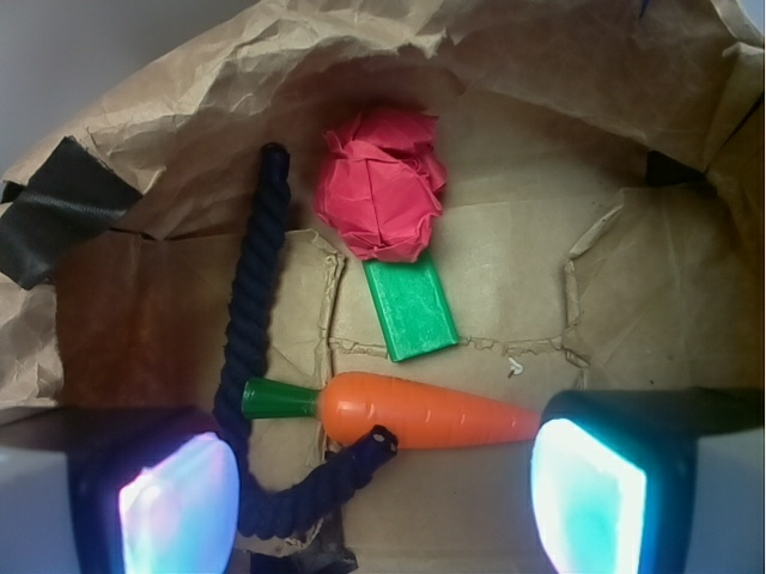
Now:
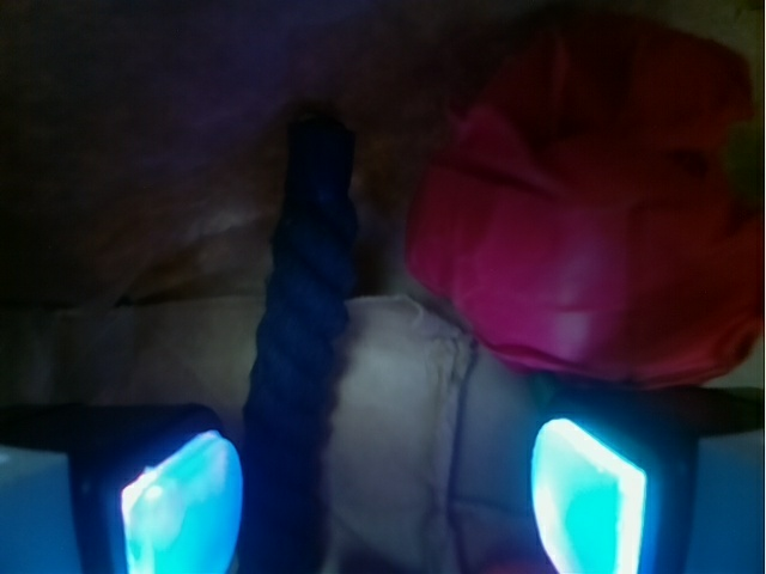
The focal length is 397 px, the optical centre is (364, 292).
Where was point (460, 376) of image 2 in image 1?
[337, 276]
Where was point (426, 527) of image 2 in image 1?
[318, 350]
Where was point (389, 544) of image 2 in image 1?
[300, 360]
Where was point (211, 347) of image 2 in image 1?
[211, 263]
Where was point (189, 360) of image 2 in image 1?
[198, 271]
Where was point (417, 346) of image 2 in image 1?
[317, 260]
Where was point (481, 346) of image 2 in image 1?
[347, 260]
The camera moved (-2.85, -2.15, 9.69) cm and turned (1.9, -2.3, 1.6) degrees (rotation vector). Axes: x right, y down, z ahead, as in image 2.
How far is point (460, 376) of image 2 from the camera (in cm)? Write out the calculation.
Match in image 1: (337, 276)
Lens distortion: small
With the camera's turn undone = (337, 276) rotated by (-1.9, 2.3, -1.6) degrees = (353, 290)
Parallax in x = 353 - 460 = -107 px
Pixels from centre = 353 - 364 = -11 px
Depth = (focal length × move right - pixels from centre × move ahead) / parallax = (397 × (-2.85) - (-11) × 9.69) / (-107) = (-1131.45 - (-106.59)) / (-107) = -1024.86 / (-107) = 9.6 cm
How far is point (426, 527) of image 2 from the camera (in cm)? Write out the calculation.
Match in image 1: (318, 350)
Lens distortion: too large to triangulate
Depth ≈ 9.2 cm
